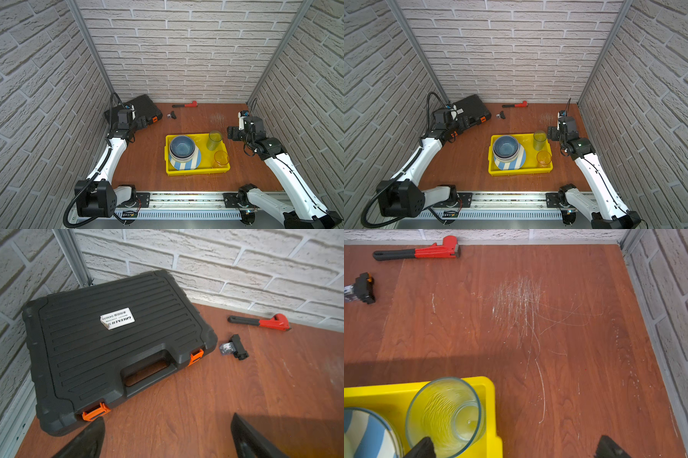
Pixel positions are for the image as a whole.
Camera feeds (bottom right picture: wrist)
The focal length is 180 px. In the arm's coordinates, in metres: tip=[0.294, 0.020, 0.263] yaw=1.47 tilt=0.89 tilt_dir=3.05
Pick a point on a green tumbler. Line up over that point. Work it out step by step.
Green tumbler: at (445, 417)
Where the gripper would land: (513, 435)
Offset right in the image ~ -0.110 m
Offset up in the image ~ 0.026 m
Image right, in the arm's axes = (cos(yaw), sin(yaw)) = (cos(1.47), sin(1.47)) = (0.101, 0.995)
Image up, in the arm's axes = (-sin(yaw), cos(yaw)) = (-0.995, 0.101)
Move = offset right * image right + offset up * image up = -0.110 * (0.101, 0.995) + 0.026 * (-0.995, 0.101) = (-0.037, -0.107) m
Goal = tip + move = (0.294, 0.020) + (-0.037, -0.107) = (0.257, -0.087) m
Length of the move = sqrt((-0.037)**2 + (-0.107)**2) = 0.113 m
Lined up already (within 0.02 m)? 0.113 >= 0.02, so no
